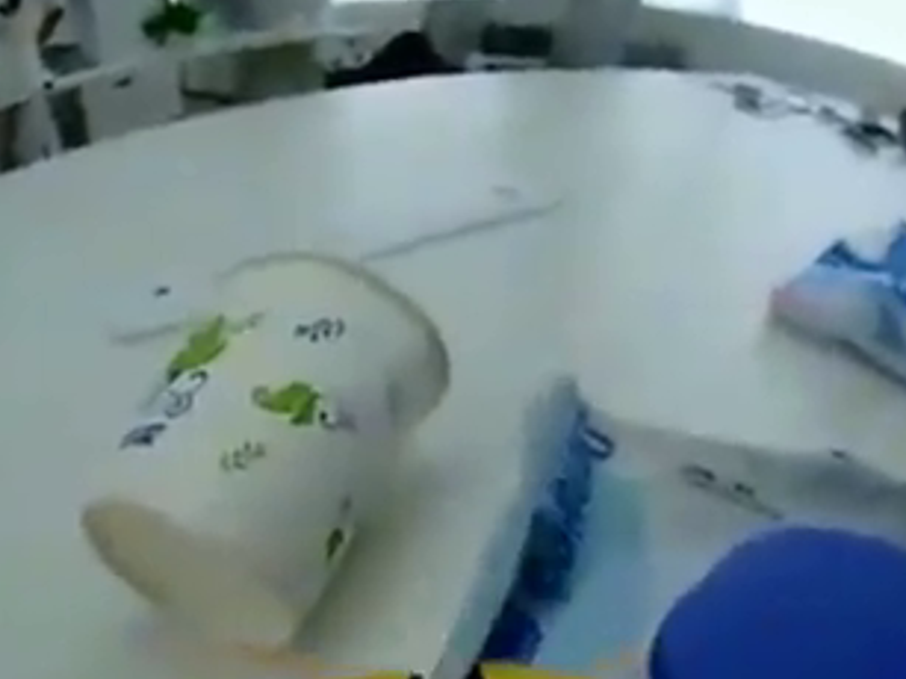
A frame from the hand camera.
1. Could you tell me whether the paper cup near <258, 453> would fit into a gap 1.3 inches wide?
no
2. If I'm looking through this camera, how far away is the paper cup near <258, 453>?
~4.6 inches
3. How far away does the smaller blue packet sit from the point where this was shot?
~8.4 inches
